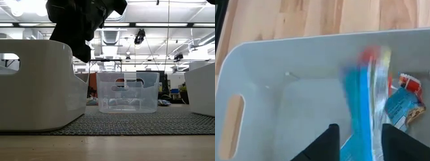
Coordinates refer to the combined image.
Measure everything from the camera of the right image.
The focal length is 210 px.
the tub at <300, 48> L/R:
Left
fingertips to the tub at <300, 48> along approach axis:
8.0 cm
